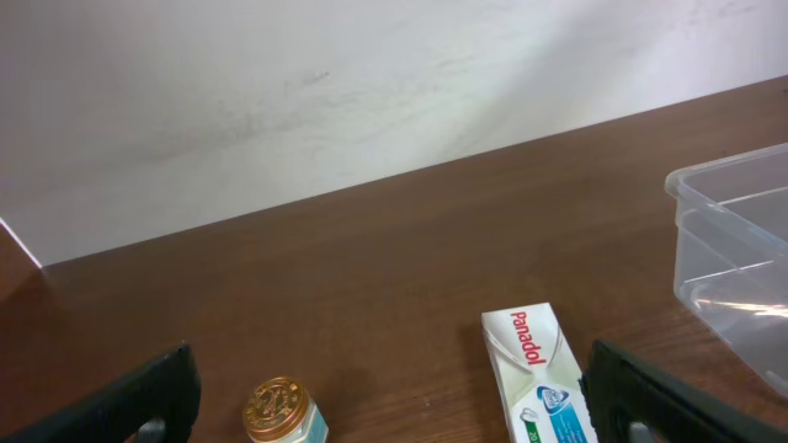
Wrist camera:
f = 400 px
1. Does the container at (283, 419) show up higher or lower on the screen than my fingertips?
lower
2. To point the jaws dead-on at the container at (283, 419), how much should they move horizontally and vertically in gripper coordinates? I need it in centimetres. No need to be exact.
6 cm to the left; 13 cm down
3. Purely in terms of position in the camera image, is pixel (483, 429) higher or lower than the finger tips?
lower
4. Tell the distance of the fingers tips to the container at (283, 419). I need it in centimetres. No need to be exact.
17 cm
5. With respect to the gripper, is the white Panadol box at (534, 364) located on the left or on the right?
right
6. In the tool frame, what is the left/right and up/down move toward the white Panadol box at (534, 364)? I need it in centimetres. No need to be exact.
9 cm to the right; 12 cm down
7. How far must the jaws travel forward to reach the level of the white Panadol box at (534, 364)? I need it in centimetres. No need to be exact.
11 cm
